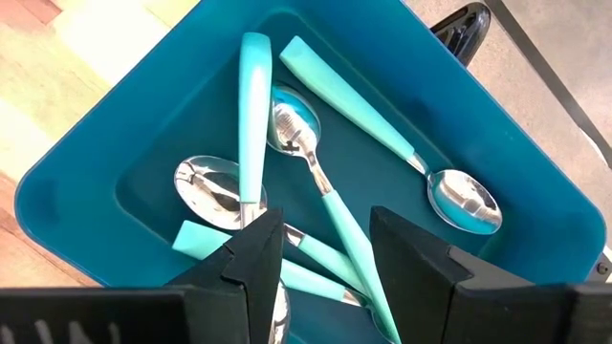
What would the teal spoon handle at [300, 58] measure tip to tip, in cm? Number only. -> 11.0
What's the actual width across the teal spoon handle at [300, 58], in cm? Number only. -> 1.6
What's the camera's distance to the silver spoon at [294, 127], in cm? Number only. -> 19.5
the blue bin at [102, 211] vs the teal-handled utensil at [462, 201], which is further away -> teal-handled utensil
